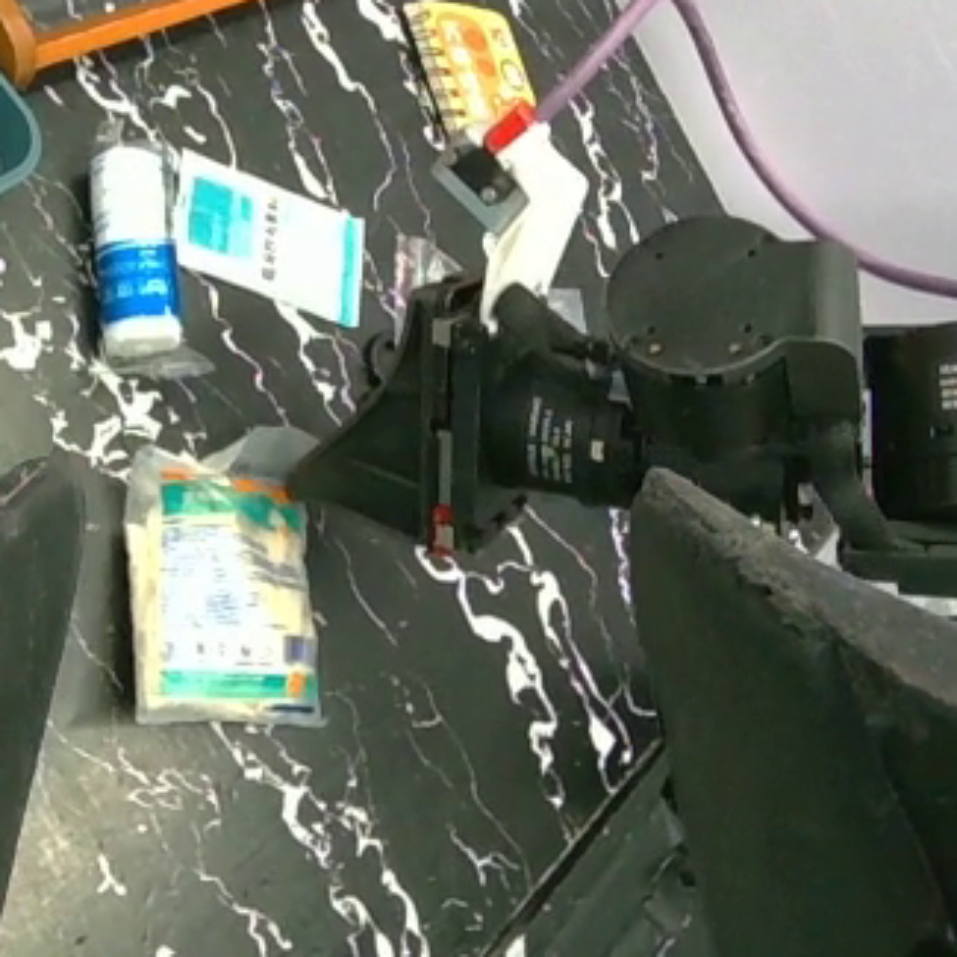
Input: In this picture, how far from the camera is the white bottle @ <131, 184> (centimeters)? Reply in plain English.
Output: About 47.2 centimetres.
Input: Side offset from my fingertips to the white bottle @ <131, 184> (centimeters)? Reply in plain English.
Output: It comes to 9.5 centimetres to the left.
